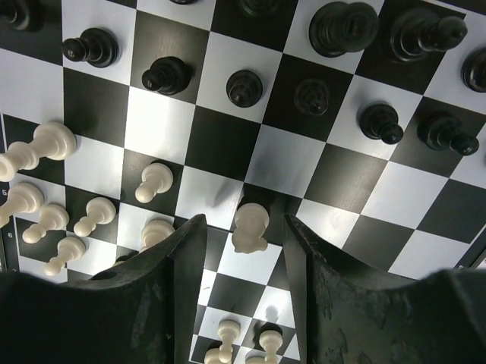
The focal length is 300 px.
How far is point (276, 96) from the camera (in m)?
0.132
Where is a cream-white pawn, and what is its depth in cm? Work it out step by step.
Position in the image: (100, 208)
Opposite edges: (74, 226), (112, 204)
Size in pixels = √((112 − 74)² + (226 − 204)²) = 44 px
Actual size ≈ 2.2 cm
Depth = focal length × actual size ÷ size in pixels = 300 × 2.2 ÷ 44 = 15.0 cm
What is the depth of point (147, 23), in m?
0.123
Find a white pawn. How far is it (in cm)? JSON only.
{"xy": [157, 177], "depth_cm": 14.6}
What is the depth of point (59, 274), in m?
0.196
